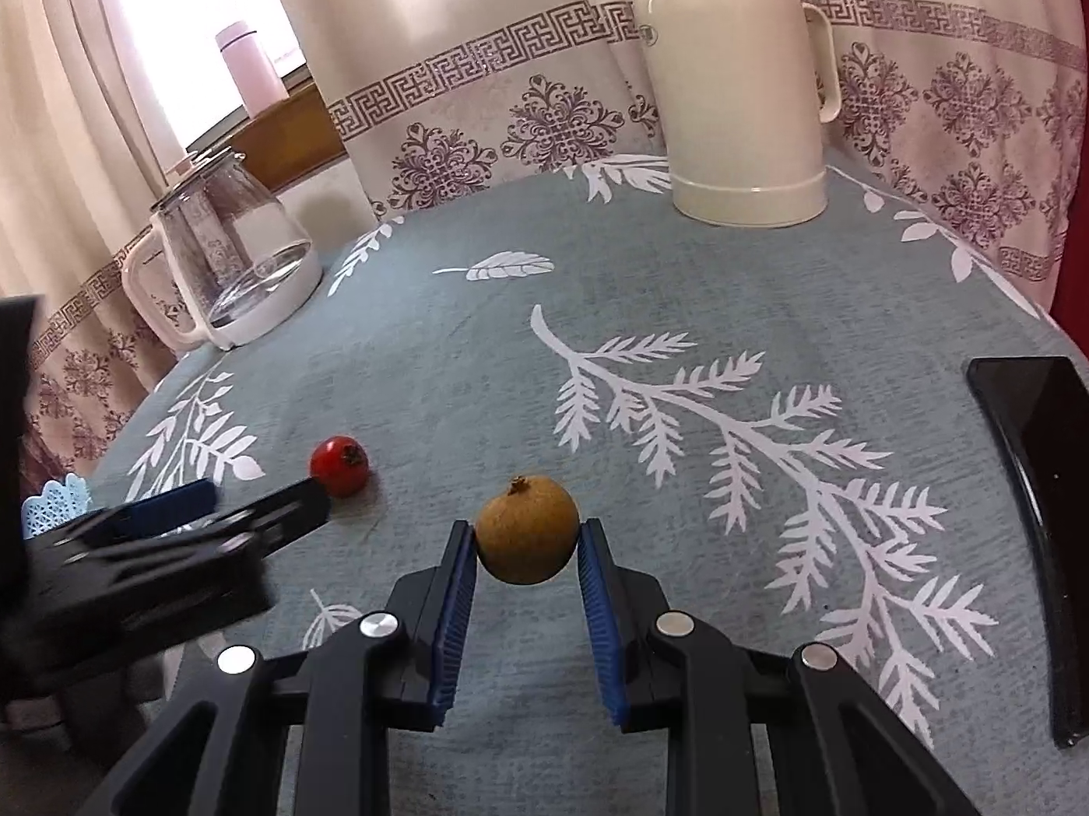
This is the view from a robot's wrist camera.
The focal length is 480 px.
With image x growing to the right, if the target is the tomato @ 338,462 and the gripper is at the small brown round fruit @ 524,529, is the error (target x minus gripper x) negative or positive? Negative
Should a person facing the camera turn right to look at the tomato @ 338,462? Yes
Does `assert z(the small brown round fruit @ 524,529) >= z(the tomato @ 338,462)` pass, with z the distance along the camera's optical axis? No
